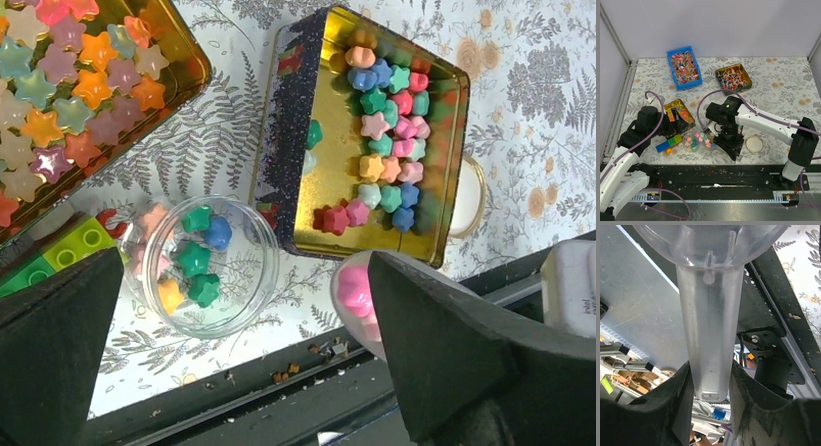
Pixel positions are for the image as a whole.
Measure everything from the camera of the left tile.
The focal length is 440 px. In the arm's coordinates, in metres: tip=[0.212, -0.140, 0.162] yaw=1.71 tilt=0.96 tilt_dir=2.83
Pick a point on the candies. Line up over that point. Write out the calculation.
Candies: at (384, 130)
Going straight down, the gripper lands at: (123, 226)
Gap right in the picture ~ 0.217 m
Gap up in the picture ~ 0.072 m
Picture right, in the arm's axes = (cos(yaw), sin(yaw)) = (cos(1.71), sin(1.71)) = (-0.139, 0.990)
Picture up, in the arm's axes = (-sin(yaw), cos(yaw)) = (-0.990, -0.139)
Move = gap right * picture right + gap up * picture up = 0.217 * (-0.139, 0.990) + 0.072 * (-0.990, -0.139) = (-0.101, 0.205) m
Target = tip + move = (0.212, -0.140) + (-0.101, 0.205) = (0.111, 0.065) m
Distance to move = sqrt((-0.101)**2 + 0.205**2) = 0.229 m
Lined up before moving (within 0.02 m)? 0.229 >= 0.02, so no
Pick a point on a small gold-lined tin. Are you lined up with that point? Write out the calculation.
Small gold-lined tin: at (284, 130)
Going straight down, the gripper lands at: (123, 226)
Gap right in the picture ~ 0.107 m
Gap up in the picture ~ 0.063 m
Picture right, in the arm's axes = (cos(yaw), sin(yaw)) = (cos(1.71), sin(1.71)) = (-0.139, 0.990)
Picture up, in the arm's axes = (-sin(yaw), cos(yaw)) = (-0.990, -0.139)
Move = gap right * picture right + gap up * picture up = 0.107 * (-0.139, 0.990) + 0.063 * (-0.990, -0.139) = (-0.077, 0.097) m
Target = tip + move = (0.212, -0.140) + (-0.077, 0.097) = (0.135, -0.043) m
Distance to move = sqrt((-0.077)**2 + 0.097**2) = 0.124 m
Lined up (within 0.02 m)? 0.124 >= 0.02, so no
